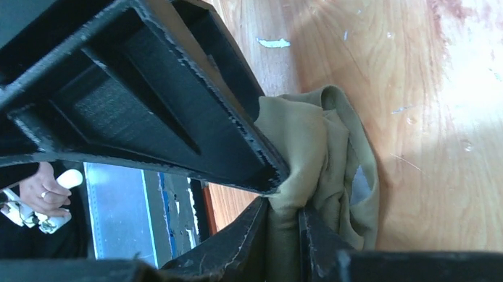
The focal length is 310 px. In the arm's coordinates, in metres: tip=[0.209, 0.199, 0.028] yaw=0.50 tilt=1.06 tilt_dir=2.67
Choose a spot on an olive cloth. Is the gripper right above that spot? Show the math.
Olive cloth: at (309, 123)
Going straight down, the gripper lands at: (315, 200)
Error right in the image ~ 0.019 m
Error up in the image ~ 0.039 m
Image right, in the arm's axes = (cos(yaw), sin(yaw)) = (cos(0.50), sin(0.50)) = (0.878, 0.479)
Image up, in the arm's axes = (-sin(yaw), cos(yaw)) = (-0.479, 0.878)
Move = error right * image right + error up * image up = 0.019 * (0.878, 0.479) + 0.039 * (-0.479, 0.878) = (-0.002, 0.043) m
Target = tip + move = (0.209, 0.199) + (-0.002, 0.043) = (0.207, 0.242) m
Length of the move = sqrt((-0.002)**2 + 0.043**2) = 0.043 m
Lined up (within 0.02 m)? 0.043 >= 0.02, so no
